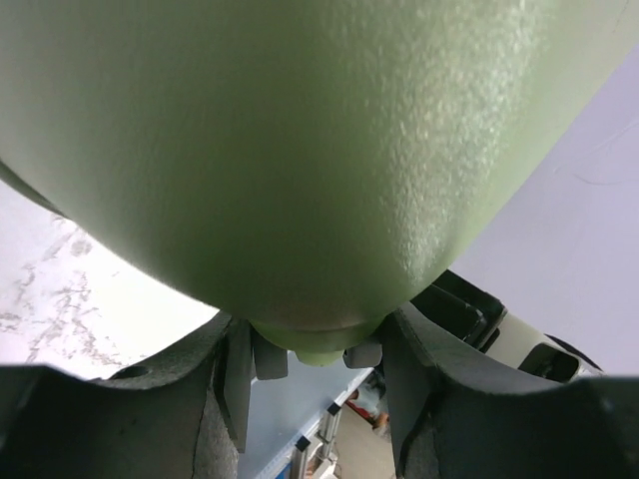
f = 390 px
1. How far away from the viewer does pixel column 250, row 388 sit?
0.111 metres
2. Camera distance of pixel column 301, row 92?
0.045 metres
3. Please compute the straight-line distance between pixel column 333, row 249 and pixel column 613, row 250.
0.783 metres
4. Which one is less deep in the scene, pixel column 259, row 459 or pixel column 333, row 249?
Pixel column 333, row 249
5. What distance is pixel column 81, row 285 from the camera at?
0.277 metres
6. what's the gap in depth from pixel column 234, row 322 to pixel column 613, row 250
0.563 metres
